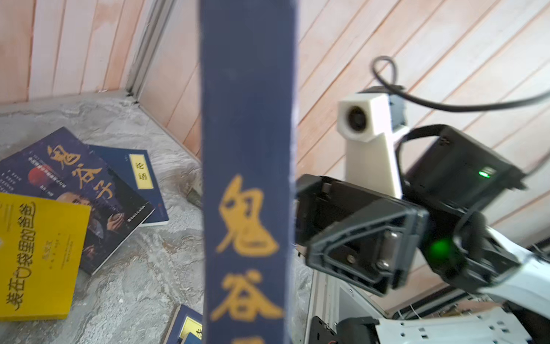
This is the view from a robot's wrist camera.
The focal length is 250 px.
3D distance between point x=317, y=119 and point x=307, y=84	8.5 cm.
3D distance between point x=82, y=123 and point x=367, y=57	62.3 cm.
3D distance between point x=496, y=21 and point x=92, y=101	83.2 cm.
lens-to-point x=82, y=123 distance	48.1 cm.
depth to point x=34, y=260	27.4 cm.
